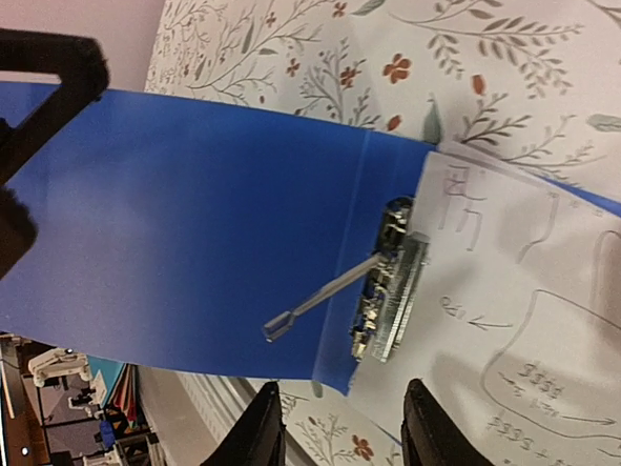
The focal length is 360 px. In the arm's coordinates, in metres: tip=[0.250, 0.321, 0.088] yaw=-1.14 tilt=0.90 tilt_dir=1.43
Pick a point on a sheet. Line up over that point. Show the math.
Sheet: pixel (538, 339)
Where the gripper would land: (467, 329)
Error right in the image ≈ 0.033 m
Error up in the image ≈ 0.000 m
Image right, in the arm's axes = (cos(yaw), sin(yaw)) = (cos(-1.14), sin(-1.14)) = (0.418, -0.909)
Image up, in the arm's axes = (-sin(yaw), cos(yaw)) = (0.909, 0.418)
Move = error right × image right + error up × image up = 0.033 × (0.418, -0.909) + 0.000 × (0.909, 0.418) = (0.014, -0.030) m
Target = tip + move = (0.250, 0.321) + (0.014, -0.030) = (0.264, 0.291) m
Length of the move = √(0.014² + (-0.030)²) = 0.033 m
Already lined up (within 0.02 m)? 0.033 ≥ 0.02, so no
